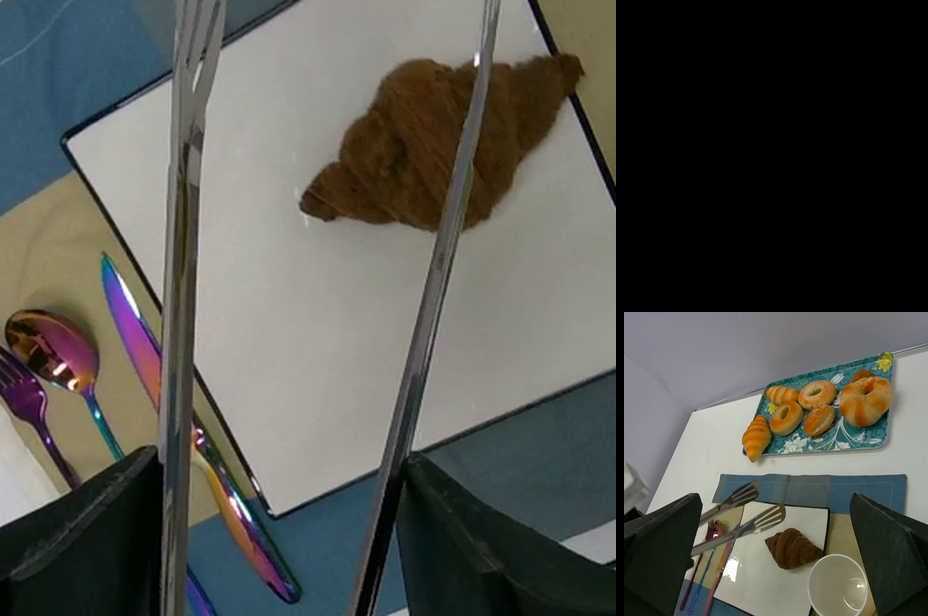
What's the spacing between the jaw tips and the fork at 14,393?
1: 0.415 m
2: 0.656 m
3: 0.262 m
3
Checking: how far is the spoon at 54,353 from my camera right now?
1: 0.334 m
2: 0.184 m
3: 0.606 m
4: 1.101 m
1
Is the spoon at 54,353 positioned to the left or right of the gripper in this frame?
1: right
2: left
2
